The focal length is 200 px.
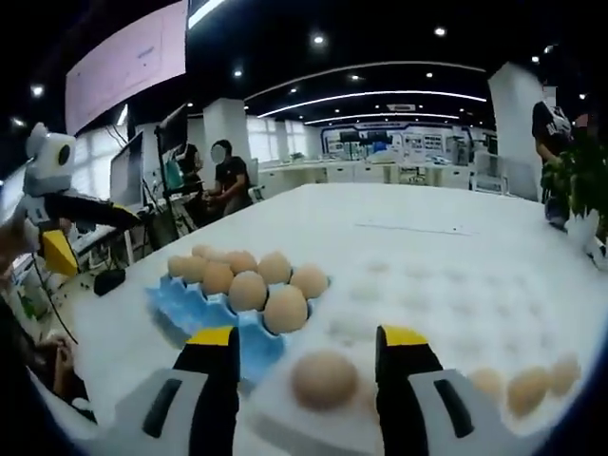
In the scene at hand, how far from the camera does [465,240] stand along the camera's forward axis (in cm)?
30.7

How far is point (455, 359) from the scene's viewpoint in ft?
0.32

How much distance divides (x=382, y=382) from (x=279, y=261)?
18.0cm

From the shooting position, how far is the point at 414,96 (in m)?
4.11

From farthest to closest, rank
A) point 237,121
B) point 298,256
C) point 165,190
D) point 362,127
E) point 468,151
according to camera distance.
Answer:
point 362,127 > point 237,121 > point 468,151 > point 165,190 > point 298,256

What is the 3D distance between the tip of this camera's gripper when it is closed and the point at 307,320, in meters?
0.04

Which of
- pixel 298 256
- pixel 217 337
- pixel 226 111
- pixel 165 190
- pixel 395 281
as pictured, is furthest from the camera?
pixel 226 111

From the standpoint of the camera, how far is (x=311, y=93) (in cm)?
422.7

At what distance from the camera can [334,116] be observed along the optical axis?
5616 millimetres

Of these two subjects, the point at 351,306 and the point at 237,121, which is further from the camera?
the point at 237,121

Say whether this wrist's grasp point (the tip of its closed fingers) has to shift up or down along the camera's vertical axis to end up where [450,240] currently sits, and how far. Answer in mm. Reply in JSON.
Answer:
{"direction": "up", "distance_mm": 45}

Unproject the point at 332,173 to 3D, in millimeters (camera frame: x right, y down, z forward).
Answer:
(356, -868, 2700)

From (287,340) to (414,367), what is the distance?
4.21 inches

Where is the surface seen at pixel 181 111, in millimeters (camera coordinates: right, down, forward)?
(-1004, -991, 1142)

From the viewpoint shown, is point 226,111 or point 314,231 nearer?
point 314,231

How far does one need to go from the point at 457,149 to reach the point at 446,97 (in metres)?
3.37

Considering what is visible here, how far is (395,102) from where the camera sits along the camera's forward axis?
4757mm

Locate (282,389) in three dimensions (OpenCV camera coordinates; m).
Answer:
(-0.016, 0.101, 0.102)

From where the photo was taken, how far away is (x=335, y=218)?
510 mm

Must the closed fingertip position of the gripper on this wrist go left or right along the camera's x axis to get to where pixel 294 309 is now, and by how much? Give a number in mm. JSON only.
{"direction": "left", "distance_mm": 23}

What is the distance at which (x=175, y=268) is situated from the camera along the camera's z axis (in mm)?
245

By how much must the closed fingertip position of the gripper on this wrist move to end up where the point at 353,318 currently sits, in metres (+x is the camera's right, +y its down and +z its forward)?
(0.029, 0.018, 0.035)

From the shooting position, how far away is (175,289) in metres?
0.22

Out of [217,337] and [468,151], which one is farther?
[468,151]

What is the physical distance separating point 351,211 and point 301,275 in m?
0.39

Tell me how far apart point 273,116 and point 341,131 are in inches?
87.34

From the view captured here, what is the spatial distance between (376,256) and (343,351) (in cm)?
20.6
